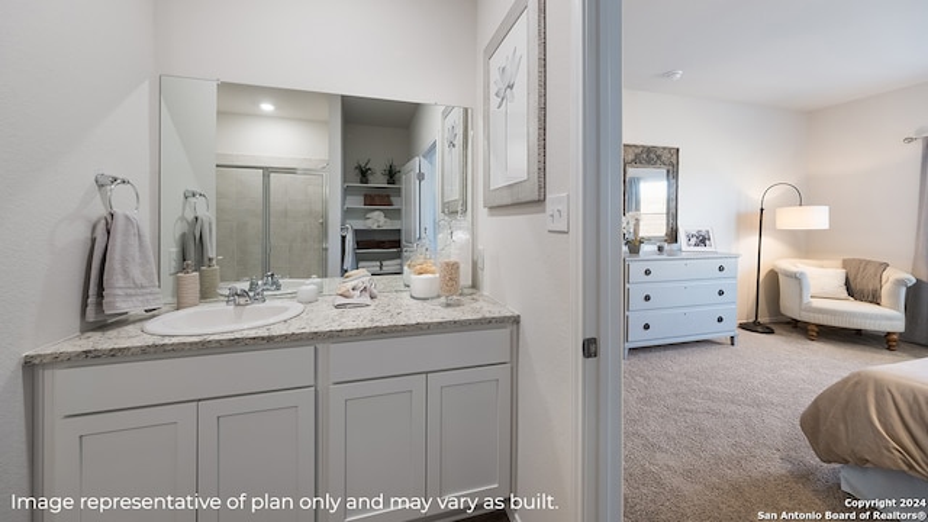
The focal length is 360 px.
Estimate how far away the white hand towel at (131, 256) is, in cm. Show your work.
Edges: (131, 212), (130, 313)
Physical size ≈ 35.0 cm
Size in the image = sqrt((131 - 130)^2 + (313 - 212)^2) = 101 px
Distance from the camera = focal length * physical size / size in the image = 360 * 35.0 / 101 = 124.8 cm
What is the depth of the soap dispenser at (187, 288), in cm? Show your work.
Edges: (186, 260), (187, 308)
Physical size ≈ 20.4 cm
Size in the image = sqrt((187 - 186)^2 + (308 - 260)^2) = 48 px
Distance from the camera = focal length * physical size / size in the image = 360 * 20.4 / 48 = 153.0 cm
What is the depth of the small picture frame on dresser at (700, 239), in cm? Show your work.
Edges: (681, 239), (714, 239)
Physical size ≈ 35.8 cm
Size in the image = 714 - 681 = 33 px
Distance from the camera = focal length * physical size / size in the image = 360 * 35.8 / 33 = 390.5 cm
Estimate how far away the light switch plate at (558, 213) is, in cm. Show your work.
Edges: (557, 194), (557, 233)
Physical size ≈ 12.2 cm
Size in the image = 233 - 194 = 39 px
Distance from the camera = focal length * physical size / size in the image = 360 * 12.2 / 39 = 112.6 cm
